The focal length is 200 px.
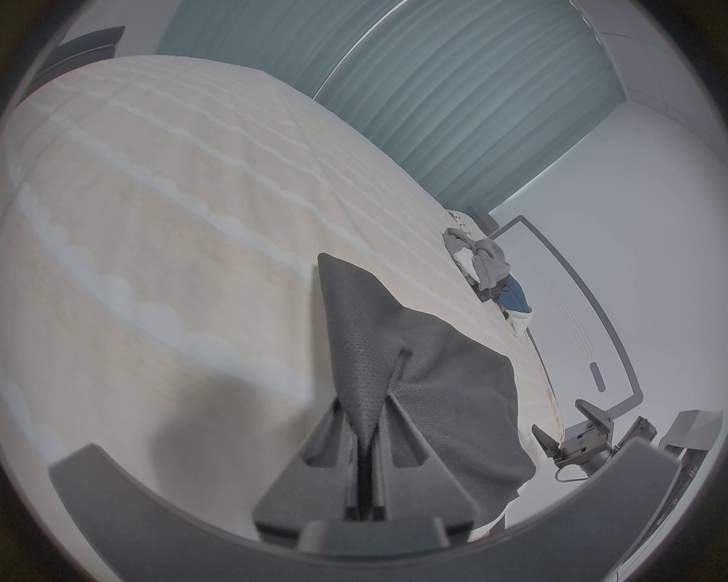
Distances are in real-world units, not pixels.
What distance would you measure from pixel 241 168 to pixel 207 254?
110 mm

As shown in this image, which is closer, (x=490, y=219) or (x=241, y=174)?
(x=241, y=174)

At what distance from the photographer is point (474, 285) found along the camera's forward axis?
1.553 ft

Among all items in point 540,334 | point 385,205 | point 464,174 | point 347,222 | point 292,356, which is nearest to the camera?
point 292,356

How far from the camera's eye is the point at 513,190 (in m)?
1.37

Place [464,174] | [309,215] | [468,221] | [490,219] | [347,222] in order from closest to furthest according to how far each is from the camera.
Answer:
[309,215] → [347,222] → [468,221] → [464,174] → [490,219]

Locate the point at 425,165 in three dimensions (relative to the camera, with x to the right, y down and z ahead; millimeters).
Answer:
(485, -968, 1310)

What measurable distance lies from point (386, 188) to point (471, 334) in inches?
14.51

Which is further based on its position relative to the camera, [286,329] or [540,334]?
[540,334]

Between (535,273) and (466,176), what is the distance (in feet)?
3.02

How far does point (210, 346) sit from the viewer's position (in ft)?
0.24

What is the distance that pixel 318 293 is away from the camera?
0.441ft

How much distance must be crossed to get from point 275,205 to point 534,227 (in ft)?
5.52

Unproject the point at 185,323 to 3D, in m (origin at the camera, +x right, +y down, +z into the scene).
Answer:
(-0.080, 0.014, 0.070)

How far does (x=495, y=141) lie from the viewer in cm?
109.2

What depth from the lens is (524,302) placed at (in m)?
0.60

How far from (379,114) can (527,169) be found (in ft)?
4.30

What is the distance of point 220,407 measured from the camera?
6.3 centimetres

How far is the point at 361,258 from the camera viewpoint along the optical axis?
0.19 meters

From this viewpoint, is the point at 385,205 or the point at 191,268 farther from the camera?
the point at 385,205

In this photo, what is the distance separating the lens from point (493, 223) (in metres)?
1.44

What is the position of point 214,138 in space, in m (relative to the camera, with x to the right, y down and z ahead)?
(-0.155, -0.159, 0.141)
